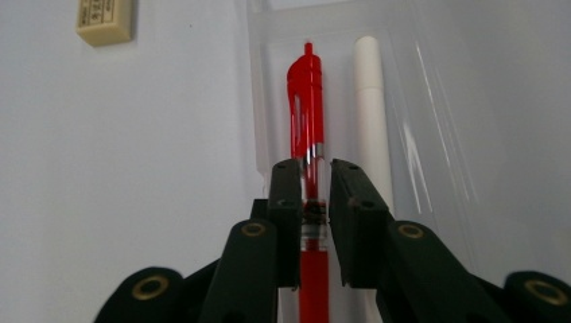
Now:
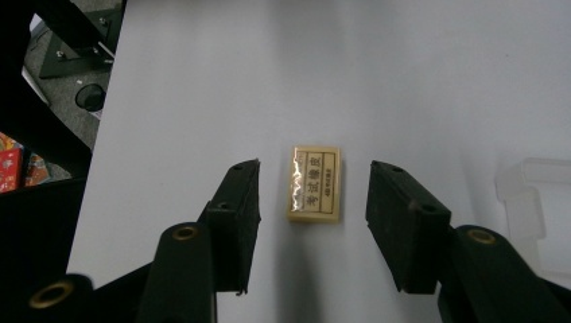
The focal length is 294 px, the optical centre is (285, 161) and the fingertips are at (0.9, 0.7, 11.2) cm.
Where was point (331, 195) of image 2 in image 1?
[111, 10]
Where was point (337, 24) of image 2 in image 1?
out of view
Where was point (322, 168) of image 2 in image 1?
out of view
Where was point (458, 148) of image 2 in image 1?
out of view
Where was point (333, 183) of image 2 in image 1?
[113, 2]
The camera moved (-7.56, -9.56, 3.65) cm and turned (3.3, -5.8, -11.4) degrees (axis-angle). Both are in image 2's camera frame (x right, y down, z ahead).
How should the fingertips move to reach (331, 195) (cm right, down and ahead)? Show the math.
In image 1: (111, 10)
Lens distortion: small
Corrected for the turn = (111, 10) rotated by (-3.3, 5.8, 11.4) degrees = (182, 11)
Shift in y = 11 - 195 = -184 px
Pixels from centre = 11 - 161 = -150 px
Depth = (focal length · move down - pixels from centre · move ahead) / shift = (294 · (-9.56) - (-150) · 3.65) / (-184) = (-2810.64 - (-547.5)) / (-184) = -2263.14 / (-184) = 12.3 cm
Right of the camera = (x - centre x) · depth / focal length = (331 - 285) · 12.3 / 294 = 1.9 cm
Down from the camera = (y - centre y) · depth / focal length = (195 - 161) · 12.3 / 294 = 1.4 cm
From the fingertips = (right, down, depth) - fingertips = (1.9, 1.4, 12.3) - (0.9, 0.7, 11.2) = (1.0, 0.7, 1.1) cm
Is that point where the fingertips would close? maybe
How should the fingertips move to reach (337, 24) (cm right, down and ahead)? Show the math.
In image 1: out of view, so can't triangulate
Depth ≈ 17.5 cm
Right of the camera = (x - centre x) · depth / focal length = (337 - 285) · 17.5 / 294 = 3.1 cm
Down from the camera = (y - centre y) · depth / focal length = (24 - 161) · 17.5 / 294 = -8.2 cm
From the fingertips = (right, down, depth) - fingertips = (3.1, -8.2, 17.5) - (0.9, 0.7, 11.2) = (2.2, -8.9, 6.3) cm
Is that point where the fingertips would close? no
